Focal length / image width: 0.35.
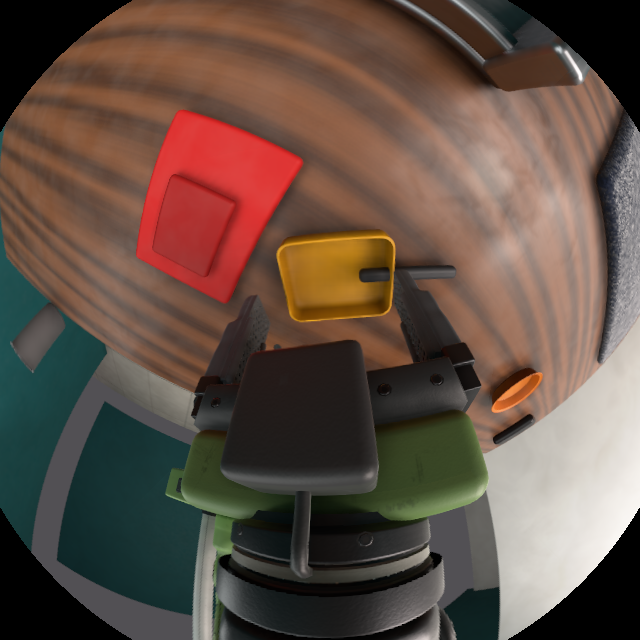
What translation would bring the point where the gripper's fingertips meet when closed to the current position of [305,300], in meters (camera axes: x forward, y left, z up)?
(0.042, 0.018, 0.002)

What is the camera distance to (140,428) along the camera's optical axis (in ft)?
8.019

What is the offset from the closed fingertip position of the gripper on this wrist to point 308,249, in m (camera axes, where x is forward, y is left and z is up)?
(0.012, 0.014, 0.040)

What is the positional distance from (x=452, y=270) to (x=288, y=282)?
0.451ft

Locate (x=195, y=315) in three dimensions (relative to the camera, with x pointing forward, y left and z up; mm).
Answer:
(214, 133, 5)

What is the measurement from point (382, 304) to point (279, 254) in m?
0.098

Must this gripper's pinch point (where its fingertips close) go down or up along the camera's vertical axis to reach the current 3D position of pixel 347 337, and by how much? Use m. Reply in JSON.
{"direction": "down", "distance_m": 0.033}

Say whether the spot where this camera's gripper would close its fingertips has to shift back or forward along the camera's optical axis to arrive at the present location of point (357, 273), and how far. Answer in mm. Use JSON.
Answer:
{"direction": "forward", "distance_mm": 25}

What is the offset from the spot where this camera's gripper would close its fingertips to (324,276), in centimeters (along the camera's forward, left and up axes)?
(2.7, 0.2, 2.1)

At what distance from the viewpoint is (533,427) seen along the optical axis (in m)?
1.087

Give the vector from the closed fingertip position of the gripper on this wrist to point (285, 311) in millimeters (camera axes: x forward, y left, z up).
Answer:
(53, 38, -7)

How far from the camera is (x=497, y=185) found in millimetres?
123

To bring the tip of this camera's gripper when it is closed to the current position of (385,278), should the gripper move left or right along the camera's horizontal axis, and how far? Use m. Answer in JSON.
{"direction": "right", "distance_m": 0.046}

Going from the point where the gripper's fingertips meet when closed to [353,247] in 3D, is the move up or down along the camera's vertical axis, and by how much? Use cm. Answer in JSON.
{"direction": "up", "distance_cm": 4.1}

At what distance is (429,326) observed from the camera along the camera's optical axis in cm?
9.6

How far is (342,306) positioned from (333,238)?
69mm

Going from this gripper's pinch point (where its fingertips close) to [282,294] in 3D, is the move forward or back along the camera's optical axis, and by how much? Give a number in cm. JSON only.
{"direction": "forward", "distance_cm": 4.1}

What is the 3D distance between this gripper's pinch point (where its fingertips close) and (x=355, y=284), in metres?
0.043

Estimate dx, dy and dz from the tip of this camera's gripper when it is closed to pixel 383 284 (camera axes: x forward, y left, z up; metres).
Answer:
(0.028, -0.049, 0.015)

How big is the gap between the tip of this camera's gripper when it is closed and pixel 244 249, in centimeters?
7.4
